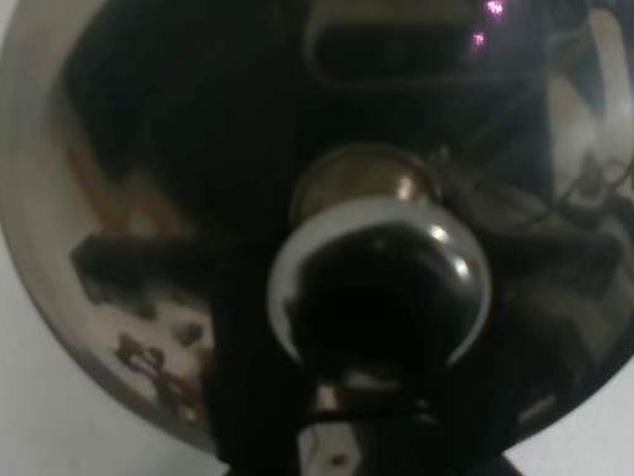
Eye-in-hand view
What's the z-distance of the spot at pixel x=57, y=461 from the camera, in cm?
20.0 centimeters.
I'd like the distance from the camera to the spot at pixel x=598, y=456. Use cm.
17.6 centimeters.
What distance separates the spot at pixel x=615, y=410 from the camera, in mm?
173 millimeters.
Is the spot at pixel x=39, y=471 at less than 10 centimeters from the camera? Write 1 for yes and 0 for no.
0
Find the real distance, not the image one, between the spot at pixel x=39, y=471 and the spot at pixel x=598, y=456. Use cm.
14.0 centimeters.
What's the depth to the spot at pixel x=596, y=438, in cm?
17.5 centimeters.
